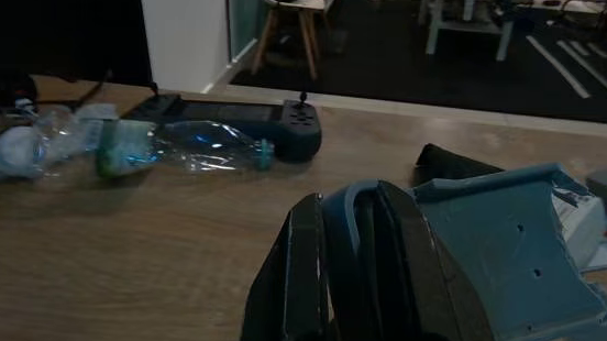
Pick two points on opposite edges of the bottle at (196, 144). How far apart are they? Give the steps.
Real size ≈ 14.7 cm
Edges: (98, 149), (267, 141)
Size in pixels = √((267 - 98)² + (149 - 141)²) = 169 px
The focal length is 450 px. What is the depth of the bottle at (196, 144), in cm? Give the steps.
Depth = focal length · real size / size in pixels = 450 · 14.7 / 169 = 39.1 cm
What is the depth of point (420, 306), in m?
0.070
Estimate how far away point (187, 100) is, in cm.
51.6
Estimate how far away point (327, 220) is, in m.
0.098
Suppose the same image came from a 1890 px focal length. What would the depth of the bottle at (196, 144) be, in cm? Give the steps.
Depth = focal length · real size / size in pixels = 1890 · 14.7 / 169 = 164.4 cm
